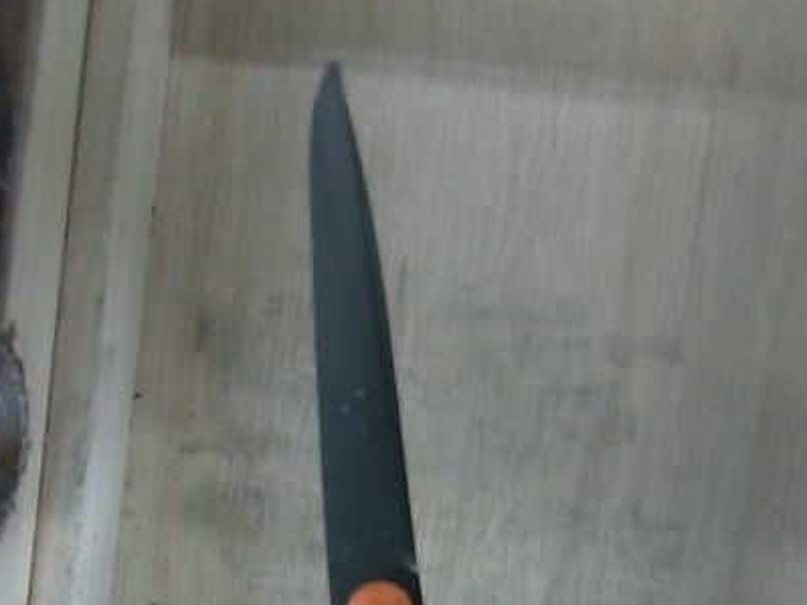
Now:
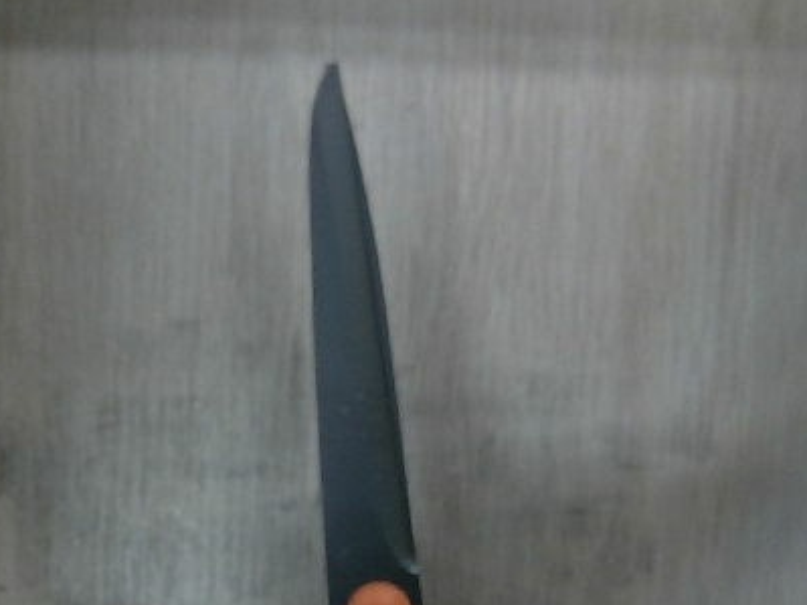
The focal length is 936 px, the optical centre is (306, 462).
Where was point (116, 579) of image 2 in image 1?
[269, 414]
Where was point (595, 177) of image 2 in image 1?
[611, 168]
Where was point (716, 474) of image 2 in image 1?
[683, 374]
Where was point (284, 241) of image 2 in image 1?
[400, 197]
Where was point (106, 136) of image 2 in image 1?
[290, 121]
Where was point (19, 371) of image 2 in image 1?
[219, 270]
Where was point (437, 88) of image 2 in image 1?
[510, 104]
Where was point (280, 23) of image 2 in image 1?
[409, 56]
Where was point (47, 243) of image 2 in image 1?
[246, 188]
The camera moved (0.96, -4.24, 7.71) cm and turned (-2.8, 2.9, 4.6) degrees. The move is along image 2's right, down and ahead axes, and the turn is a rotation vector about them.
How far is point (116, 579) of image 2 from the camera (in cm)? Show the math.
Same point in image 1: (269, 414)
Lens distortion: small
With the camera's turn undone = (269, 414) rotated by (2.8, -2.9, -4.6) degrees = (216, 373)
Parallax in y = 373 - 579 = -206 px
Pixels from centre = 373 - 462 = -89 px
Depth = (focal length · move down - pixels from centre · move ahead) / parallax = (936 · (-4.24) - (-89) · 7.71) / (-206) = (-3968.64 - (-686.19)) / (-206) = -3282.45 / (-206) = 15.9 cm
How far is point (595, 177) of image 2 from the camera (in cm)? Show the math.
Same point in image 1: (611, 168)
Lens distortion: small
With the camera's turn undone = (611, 168) rotated by (2.8, -2.9, -4.6) degrees = (538, 100)
Parallax in y = 100 - 177 = -77 px
Pixels from centre = 100 - 462 = -362 px
Depth = (focal length · move down - pixels from centre · move ahead) / parallax = (936 · (-4.24) - (-362) · 7.71) / (-77) = (-3968.64 - (-2791.02)) / (-77) = -1177.62 / (-77) = 15.3 cm
